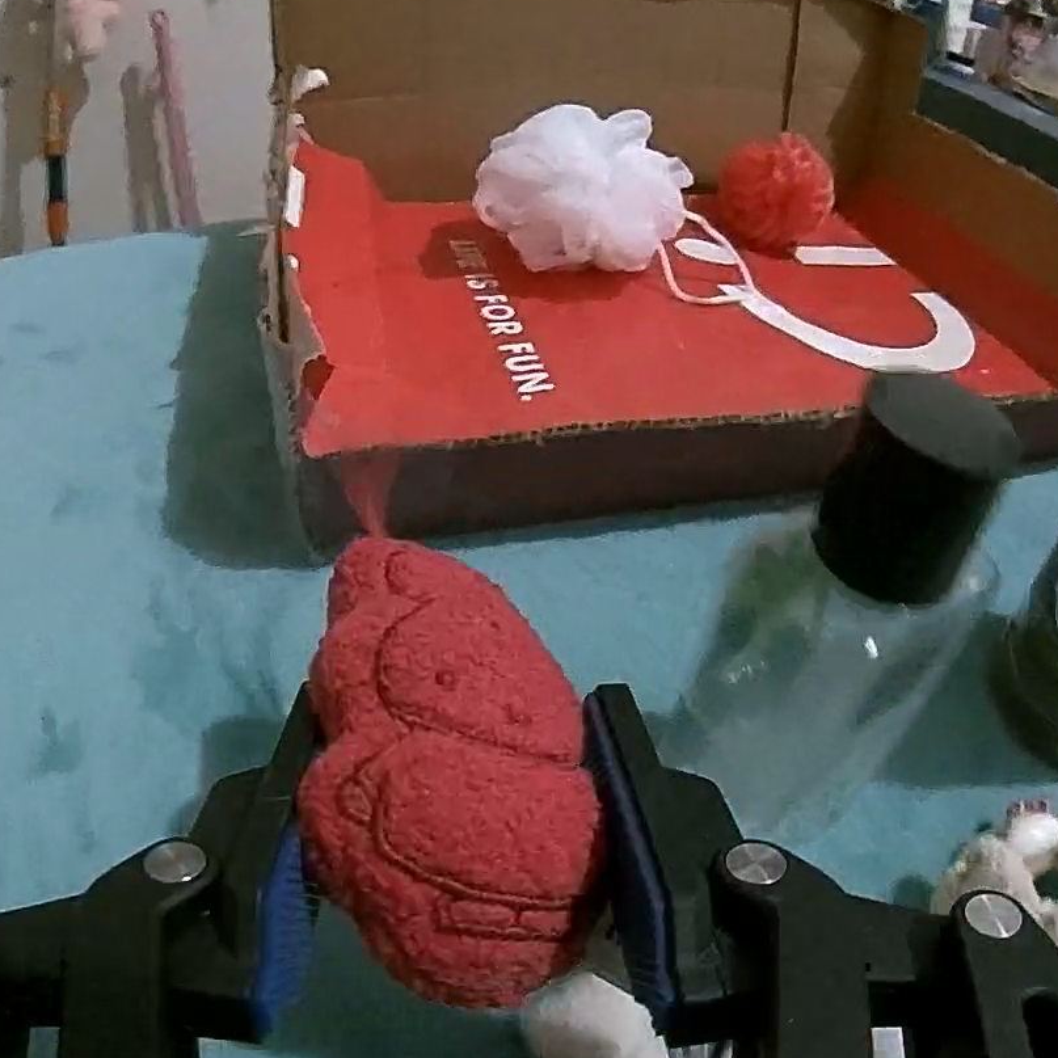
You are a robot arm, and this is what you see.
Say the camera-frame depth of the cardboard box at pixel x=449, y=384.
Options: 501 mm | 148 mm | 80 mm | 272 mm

272 mm

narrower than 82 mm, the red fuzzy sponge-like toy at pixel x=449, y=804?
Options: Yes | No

Yes

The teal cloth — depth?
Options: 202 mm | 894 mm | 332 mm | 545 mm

202 mm

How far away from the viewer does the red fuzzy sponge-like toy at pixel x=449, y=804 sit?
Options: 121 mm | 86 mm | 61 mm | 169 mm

86 mm

